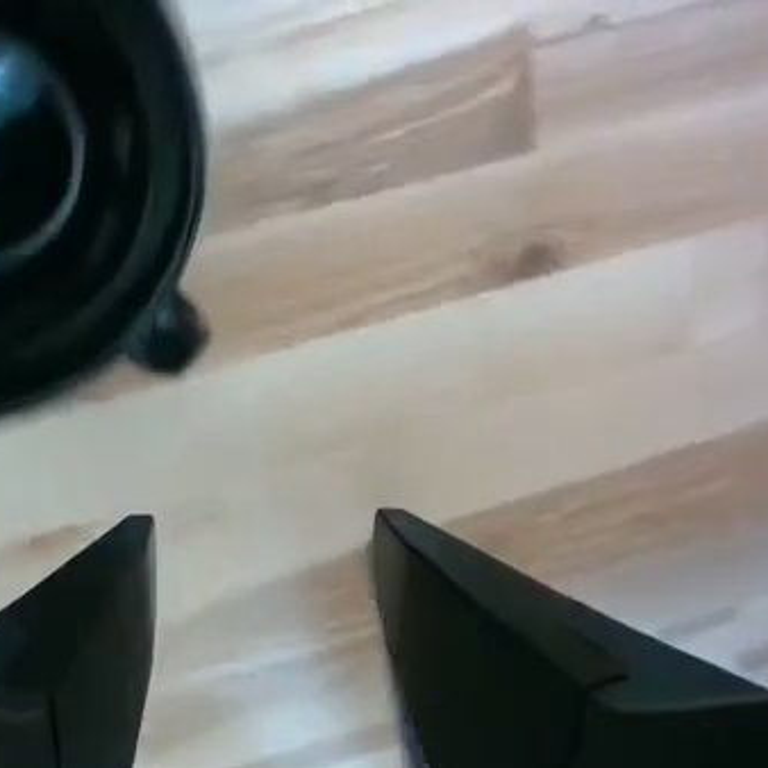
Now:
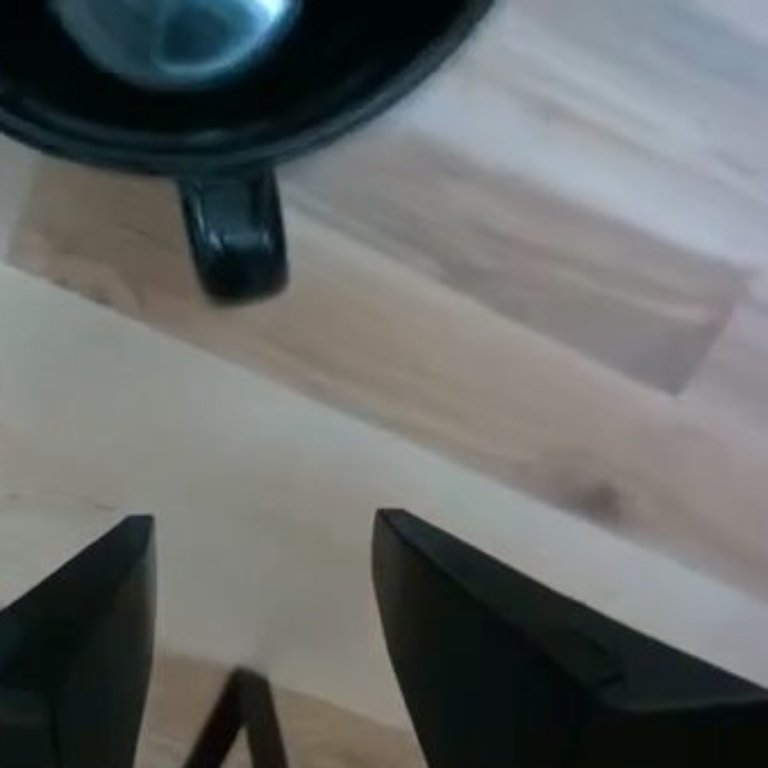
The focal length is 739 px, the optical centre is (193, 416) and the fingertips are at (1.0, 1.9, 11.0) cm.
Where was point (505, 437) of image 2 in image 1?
[437, 268]
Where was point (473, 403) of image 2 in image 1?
[394, 265]
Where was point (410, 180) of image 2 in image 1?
[235, 161]
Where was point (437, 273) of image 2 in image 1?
[300, 205]
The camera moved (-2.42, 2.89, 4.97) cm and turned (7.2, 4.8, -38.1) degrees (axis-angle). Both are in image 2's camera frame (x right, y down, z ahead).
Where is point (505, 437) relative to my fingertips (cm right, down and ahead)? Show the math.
In image 1: (437, 268)
Lens distortion: small
Without the rotation = (437, 268) rotated by (-7.2, -4.8, 38.1) degrees = (382, 515)
Parallax in x = 382 - 505 = -123 px
Pixels from centre = 382 - 193 = 189 px
Depth = (focal length * move right - pixels from centre * move ahead) / parallax = (739 * (-2.42) - 189 * 4.97) / (-123) = (-1788.38 - 939.33) / (-123) = -2727.71 / (-123) = 22.2 cm
Right of the camera = (x - centre x) * depth / focal length = (505 - 193) * 22.2 / 739 = 9.4 cm
Down from the camera = (y - centre y) * depth / focal length = (437 - 416) * 22.2 / 739 = 0.6 cm
Offset = (right, down, depth) - fingertips = (9.4, 0.6, 22.2) - (1.0, 1.9, 11.0) = (8.4, -1.3, 11.2) cm
Between the fingers? no
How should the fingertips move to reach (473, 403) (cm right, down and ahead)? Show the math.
In image 1: (394, 265)
Lens distortion: small
Without the rotation = (394, 265) rotated by (-7.2, -4.8, 38.1) degrees = (351, 487)
Parallax in x = 351 - 473 = -122 px
Pixels from centre = 351 - 193 = 158 px
Depth = (focal length * move right - pixels from centre * move ahead) / parallax = (739 * (-2.42) - 158 * 4.97) / (-122) = (-1788.38 - 785.26) / (-122) = -2573.64 / (-122) = 21.1 cm
Right of the camera = (x - centre x) * depth / focal length = (473 - 193) * 21.1 / 739 = 8.0 cm
Down from the camera = (y - centre y) * depth / focal length = (403 - 416) * 21.1 / 739 = -0.4 cm
Offset = (right, down, depth) - fingertips = (8.0, -0.4, 21.1) - (1.0, 1.9, 11.0) = (7.0, -2.3, 10.1) cm
Between the fingers? no
